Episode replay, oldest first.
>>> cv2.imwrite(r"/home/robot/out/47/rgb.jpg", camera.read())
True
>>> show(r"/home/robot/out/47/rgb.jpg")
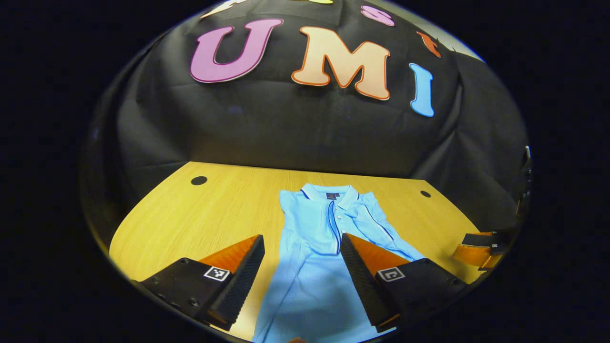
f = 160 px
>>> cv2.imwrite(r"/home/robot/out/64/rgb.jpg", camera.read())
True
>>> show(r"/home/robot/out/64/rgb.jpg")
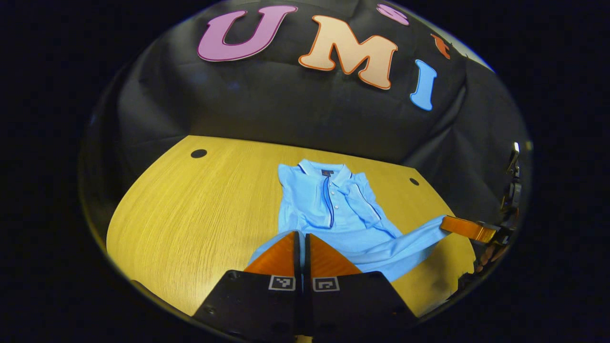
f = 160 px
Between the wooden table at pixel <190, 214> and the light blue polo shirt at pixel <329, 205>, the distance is 28.3 cm.
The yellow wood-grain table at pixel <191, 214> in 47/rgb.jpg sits 25.3 cm from the camera.
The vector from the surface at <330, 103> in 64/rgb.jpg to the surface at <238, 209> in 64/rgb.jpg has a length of 42.9 cm.
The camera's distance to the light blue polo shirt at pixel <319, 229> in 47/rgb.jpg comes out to 27.0 cm.
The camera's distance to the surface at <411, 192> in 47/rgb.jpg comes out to 45.5 cm.
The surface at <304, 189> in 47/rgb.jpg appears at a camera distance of 39.2 cm.
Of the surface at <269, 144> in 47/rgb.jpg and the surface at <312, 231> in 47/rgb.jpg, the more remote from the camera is the surface at <269, 144> in 47/rgb.jpg.
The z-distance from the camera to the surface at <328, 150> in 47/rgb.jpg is 49.8 cm.
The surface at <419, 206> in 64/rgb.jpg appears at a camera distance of 38.1 cm.
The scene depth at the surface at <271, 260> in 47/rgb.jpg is 20.2 cm.
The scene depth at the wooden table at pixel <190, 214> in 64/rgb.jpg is 21.8 cm.
